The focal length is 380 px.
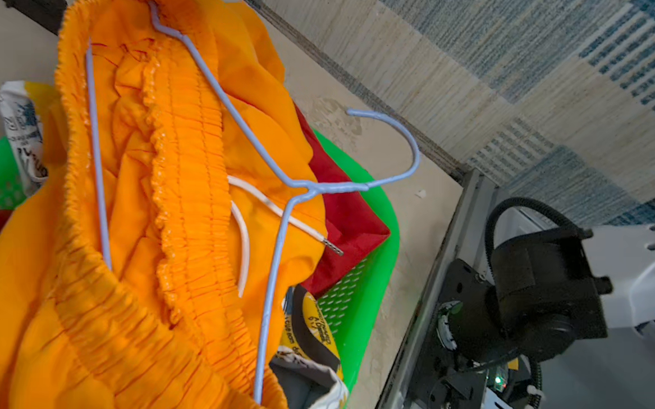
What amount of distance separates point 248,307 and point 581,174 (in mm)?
575

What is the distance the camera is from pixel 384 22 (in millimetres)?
600

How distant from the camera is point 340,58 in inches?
25.23

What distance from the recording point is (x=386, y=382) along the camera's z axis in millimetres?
379

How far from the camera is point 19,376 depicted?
0.12 m

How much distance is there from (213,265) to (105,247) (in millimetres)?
57

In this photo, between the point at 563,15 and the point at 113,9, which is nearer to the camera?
the point at 113,9

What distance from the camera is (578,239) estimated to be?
340 millimetres

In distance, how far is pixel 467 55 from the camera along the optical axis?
0.58m

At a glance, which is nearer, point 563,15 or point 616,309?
point 616,309

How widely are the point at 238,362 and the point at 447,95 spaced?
534mm

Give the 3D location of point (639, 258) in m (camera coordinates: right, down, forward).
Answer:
(0.209, 0.037, 0.313)

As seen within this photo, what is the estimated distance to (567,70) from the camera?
1.842ft

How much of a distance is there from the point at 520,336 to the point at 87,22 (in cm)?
37.7

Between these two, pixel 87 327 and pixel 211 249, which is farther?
pixel 211 249

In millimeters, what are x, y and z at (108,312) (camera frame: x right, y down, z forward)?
(-93, 43, 142)

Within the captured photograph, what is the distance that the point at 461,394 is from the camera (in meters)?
0.38

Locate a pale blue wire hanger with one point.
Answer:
[265,155]
